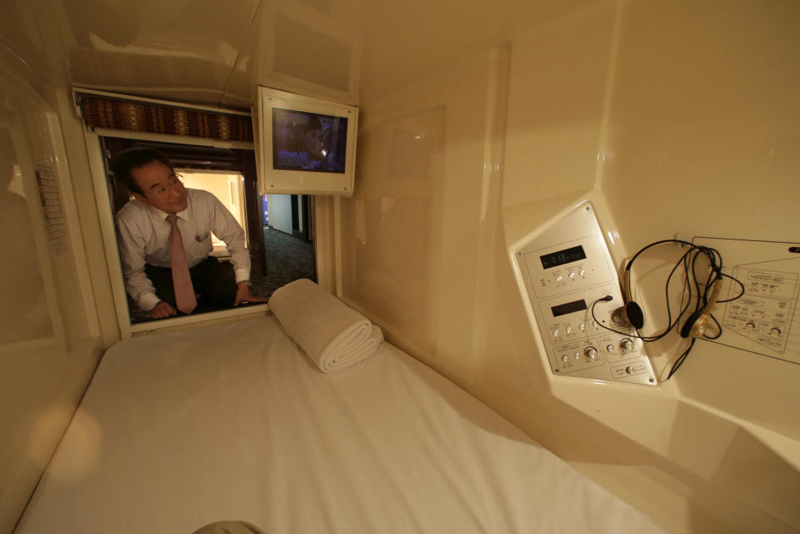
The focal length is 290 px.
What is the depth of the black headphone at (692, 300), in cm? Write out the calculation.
Edge pixels: (622, 290), (745, 290)
Real span parallel to the image plane ≈ 25.9 cm
Span in the image = 745 − 622 = 123 px
Distance = focal length × real span ÷ span in the image = 290 × 25.9 ÷ 123 = 61.1 cm
